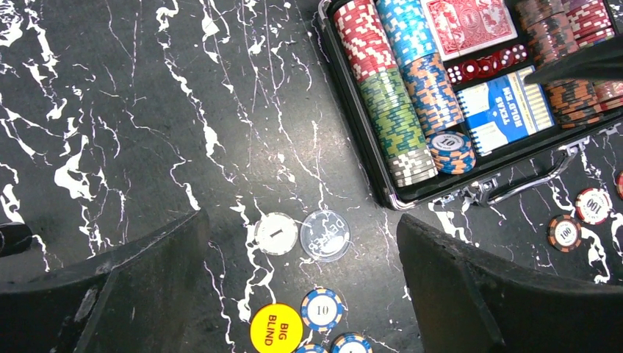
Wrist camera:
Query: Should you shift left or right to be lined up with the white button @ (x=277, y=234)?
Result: Left
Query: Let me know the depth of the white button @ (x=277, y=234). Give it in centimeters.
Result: 29.7 centimeters
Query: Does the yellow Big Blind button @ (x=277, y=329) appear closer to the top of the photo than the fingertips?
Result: No
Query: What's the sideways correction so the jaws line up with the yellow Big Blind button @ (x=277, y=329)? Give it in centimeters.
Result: 2.4 centimeters left
